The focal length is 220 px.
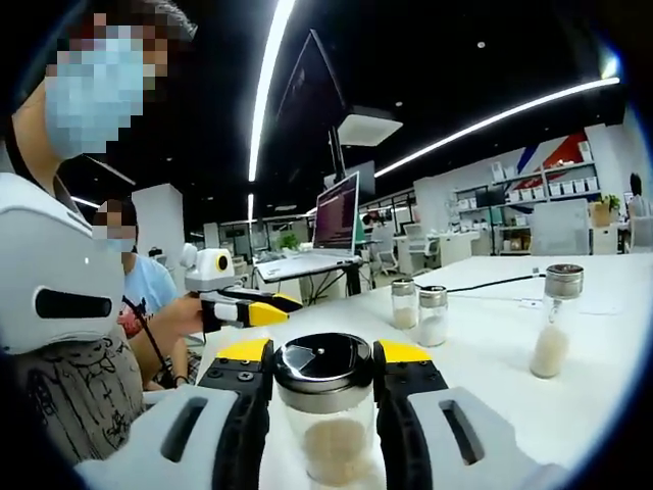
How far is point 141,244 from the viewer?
11.060ft

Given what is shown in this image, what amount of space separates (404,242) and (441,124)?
231.5 centimetres

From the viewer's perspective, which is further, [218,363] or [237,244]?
[237,244]

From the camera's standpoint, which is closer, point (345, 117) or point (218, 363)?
point (218, 363)

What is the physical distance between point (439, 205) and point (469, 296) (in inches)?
205.37

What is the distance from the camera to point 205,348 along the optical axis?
0.347m

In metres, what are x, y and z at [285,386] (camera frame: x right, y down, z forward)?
(-0.018, 0.064, 0.080)

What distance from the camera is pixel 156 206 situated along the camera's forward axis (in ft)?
11.807

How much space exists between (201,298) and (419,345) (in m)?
0.340

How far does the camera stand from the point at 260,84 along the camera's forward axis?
166.2 centimetres

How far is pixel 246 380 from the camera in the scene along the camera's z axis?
0.064m

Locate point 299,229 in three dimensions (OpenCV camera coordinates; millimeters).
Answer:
(-573, -345, 4919)

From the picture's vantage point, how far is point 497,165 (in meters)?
3.475

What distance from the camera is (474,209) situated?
4003 mm

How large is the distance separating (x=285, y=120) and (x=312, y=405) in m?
0.997

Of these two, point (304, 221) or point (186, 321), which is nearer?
point (186, 321)

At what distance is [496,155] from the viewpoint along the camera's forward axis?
11.327 feet
